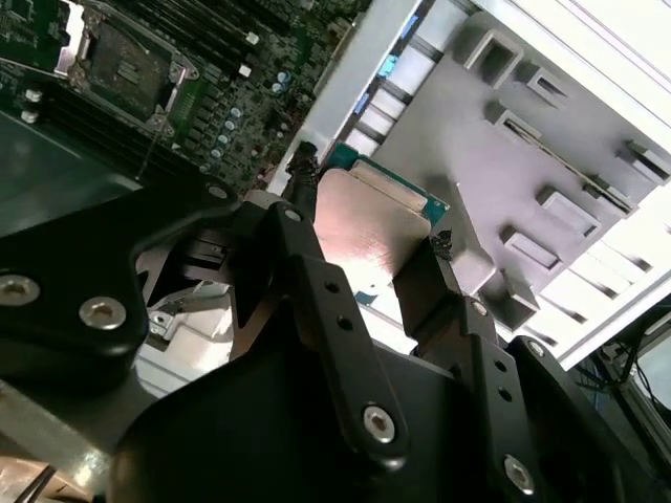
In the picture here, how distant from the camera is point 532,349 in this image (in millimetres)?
109

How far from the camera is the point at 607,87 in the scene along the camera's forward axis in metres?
0.327

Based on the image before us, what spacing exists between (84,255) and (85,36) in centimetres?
34.0

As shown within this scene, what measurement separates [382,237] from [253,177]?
253 millimetres

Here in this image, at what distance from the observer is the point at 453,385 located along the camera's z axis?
8.8cm

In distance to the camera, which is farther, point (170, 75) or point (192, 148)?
point (192, 148)

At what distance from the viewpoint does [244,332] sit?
10.1 centimetres

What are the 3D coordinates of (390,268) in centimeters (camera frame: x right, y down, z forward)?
(2.1, 0.7, 15.3)

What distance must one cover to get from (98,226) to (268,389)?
45 millimetres

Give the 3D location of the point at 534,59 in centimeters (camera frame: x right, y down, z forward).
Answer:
(15.5, -14.7, 31.8)

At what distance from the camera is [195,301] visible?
275mm

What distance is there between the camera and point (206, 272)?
0.104 m

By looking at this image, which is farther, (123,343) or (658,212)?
(658,212)

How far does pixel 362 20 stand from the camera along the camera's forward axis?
175mm

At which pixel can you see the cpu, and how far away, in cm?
(365, 230), 14.4 cm

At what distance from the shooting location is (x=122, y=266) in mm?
72

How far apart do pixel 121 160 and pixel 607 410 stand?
135.6 centimetres

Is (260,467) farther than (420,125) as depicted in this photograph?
No
